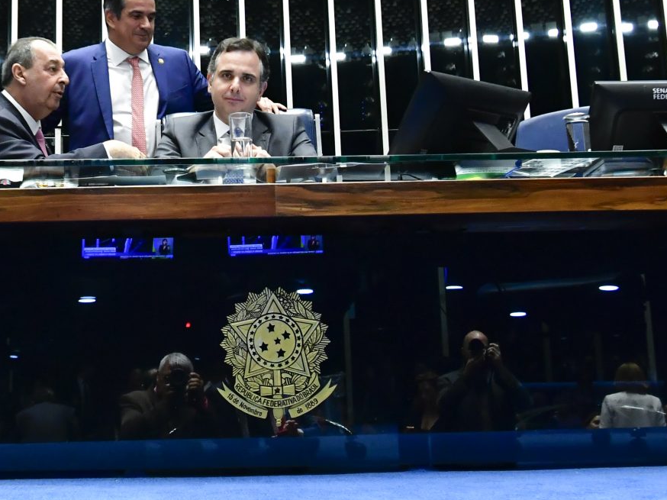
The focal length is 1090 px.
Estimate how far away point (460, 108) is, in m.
2.385
